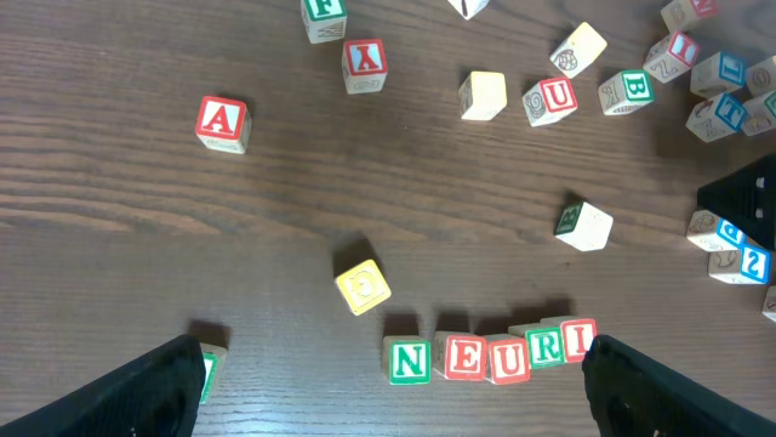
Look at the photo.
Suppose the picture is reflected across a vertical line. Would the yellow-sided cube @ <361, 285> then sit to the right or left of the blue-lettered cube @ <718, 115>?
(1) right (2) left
(1)
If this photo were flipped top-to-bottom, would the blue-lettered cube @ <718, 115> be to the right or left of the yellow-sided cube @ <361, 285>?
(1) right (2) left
(1)
